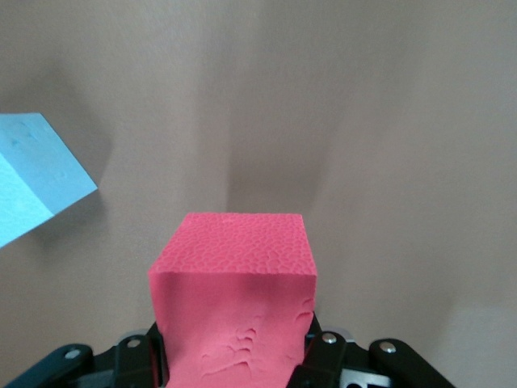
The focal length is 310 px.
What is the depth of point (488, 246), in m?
0.265
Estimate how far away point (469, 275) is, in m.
0.271
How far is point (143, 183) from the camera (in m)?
0.222
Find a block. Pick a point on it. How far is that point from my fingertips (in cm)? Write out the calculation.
Where the fingertips would meet: at (239, 309), depth ≈ 16.4 cm
Block: at (232, 279), depth ≈ 11.2 cm
Ahead = object depth - fingertip depth = 11.2 - 16.4 = -5.2 cm
Right of the fingertips ≈ 0.1 cm
Down from the fingertips ≈ -3.0 cm
Total distance = √(ahead² + right² + down²) = √((-5.2)² + 0.1² + (-3.0)²) = 6.0 cm
